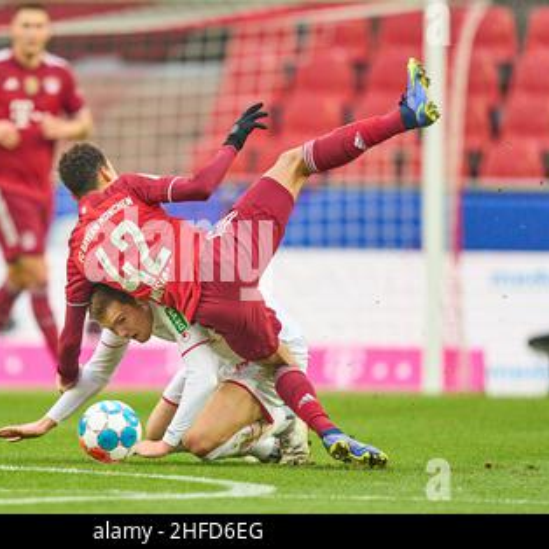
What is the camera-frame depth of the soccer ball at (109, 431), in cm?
845.3
